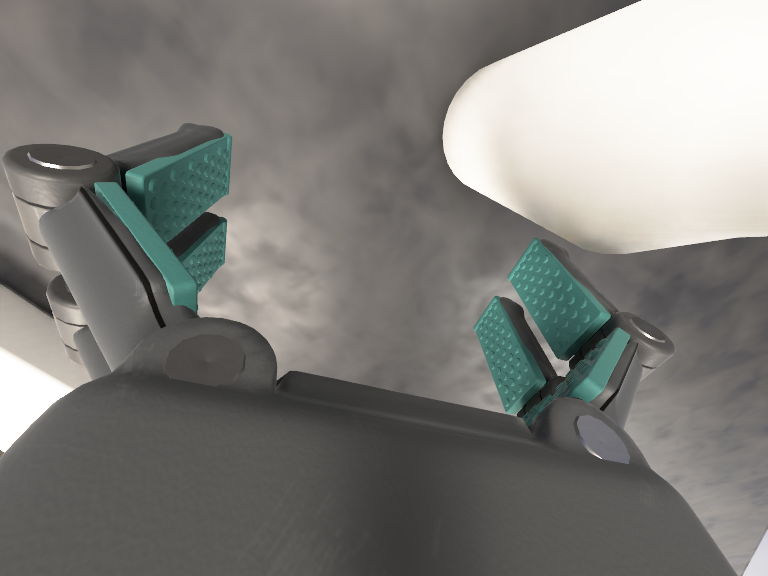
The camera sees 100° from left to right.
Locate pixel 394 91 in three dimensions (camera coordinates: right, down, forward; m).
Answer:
(0.005, -0.096, 0.157)

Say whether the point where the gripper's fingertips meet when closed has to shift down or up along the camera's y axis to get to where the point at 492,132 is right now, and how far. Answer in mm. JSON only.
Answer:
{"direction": "up", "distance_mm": 35}

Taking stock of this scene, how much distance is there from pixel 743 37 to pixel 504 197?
0.063m

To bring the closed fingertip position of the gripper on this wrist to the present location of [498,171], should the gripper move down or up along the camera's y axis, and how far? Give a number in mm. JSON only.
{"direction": "up", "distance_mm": 23}

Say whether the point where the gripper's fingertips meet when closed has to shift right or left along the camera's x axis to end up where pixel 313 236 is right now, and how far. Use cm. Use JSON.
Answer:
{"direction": "left", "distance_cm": 4.1}

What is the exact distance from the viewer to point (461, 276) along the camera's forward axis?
22.1 cm

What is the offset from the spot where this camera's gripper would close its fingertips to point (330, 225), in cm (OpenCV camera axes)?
(-3.0, -2.3, 7.0)

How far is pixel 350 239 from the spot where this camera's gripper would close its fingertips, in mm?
79

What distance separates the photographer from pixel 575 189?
76 mm

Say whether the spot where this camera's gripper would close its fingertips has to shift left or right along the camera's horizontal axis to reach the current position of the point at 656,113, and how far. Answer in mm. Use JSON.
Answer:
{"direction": "right", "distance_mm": 53}

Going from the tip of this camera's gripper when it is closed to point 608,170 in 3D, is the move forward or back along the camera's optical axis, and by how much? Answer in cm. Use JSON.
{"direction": "back", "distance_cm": 6.0}

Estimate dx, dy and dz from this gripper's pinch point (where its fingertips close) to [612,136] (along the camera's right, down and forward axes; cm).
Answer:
(5.0, -1.5, -6.3)

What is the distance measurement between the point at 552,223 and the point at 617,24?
0.043 meters

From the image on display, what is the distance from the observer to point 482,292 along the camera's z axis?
229 millimetres

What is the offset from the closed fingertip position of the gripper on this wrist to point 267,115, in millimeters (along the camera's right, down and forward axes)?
(-56, -72, 34)

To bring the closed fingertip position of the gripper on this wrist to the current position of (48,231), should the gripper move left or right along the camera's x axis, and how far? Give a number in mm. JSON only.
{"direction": "left", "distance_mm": 55}

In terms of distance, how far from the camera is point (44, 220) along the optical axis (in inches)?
2.25

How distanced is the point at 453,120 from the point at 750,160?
0.113 meters

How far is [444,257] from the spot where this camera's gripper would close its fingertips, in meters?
0.094

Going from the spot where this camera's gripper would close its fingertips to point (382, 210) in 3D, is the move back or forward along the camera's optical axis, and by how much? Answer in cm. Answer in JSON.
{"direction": "forward", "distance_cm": 6.4}
